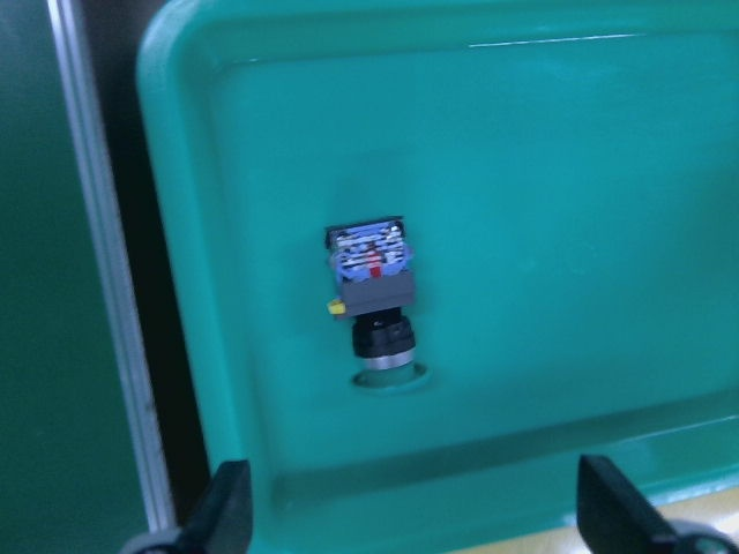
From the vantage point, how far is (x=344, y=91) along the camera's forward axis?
244mm

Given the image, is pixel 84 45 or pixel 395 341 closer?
pixel 84 45

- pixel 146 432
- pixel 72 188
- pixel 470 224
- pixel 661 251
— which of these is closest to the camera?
pixel 72 188

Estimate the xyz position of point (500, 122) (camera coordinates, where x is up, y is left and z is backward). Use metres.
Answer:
(0.073, -0.060, -0.258)

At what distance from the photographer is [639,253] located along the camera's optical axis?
0.283 metres

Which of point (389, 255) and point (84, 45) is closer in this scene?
point (84, 45)

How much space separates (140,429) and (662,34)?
11.62 inches

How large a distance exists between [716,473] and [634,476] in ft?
0.140

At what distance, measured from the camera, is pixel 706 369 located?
303 millimetres

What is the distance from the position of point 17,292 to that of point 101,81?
0.095 meters

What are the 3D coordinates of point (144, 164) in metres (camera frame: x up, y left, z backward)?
(0.046, 0.098, -0.227)

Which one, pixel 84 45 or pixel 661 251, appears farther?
pixel 661 251

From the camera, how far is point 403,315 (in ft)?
0.803

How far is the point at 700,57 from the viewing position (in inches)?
10.65

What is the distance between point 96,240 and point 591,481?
0.535ft

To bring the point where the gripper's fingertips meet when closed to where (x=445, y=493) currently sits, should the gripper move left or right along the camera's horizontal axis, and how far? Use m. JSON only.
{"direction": "right", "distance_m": 0.025}

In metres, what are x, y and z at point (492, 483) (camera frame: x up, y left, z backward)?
(-0.111, -0.061, -0.282)

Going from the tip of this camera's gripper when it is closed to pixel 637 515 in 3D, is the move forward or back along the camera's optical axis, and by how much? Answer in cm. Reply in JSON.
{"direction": "back", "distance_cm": 4.6}

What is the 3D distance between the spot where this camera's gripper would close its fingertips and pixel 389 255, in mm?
98

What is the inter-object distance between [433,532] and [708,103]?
0.259 metres

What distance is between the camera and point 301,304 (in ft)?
0.845

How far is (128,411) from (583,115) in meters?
0.240

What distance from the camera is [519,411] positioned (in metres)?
0.286

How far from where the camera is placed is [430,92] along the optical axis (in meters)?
0.250

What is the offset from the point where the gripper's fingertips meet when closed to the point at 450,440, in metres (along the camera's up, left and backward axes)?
(-0.028, -0.029, -0.123)

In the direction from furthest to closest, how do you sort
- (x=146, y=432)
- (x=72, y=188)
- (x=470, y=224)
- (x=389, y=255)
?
(x=470, y=224), (x=389, y=255), (x=146, y=432), (x=72, y=188)

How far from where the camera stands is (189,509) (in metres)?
0.259
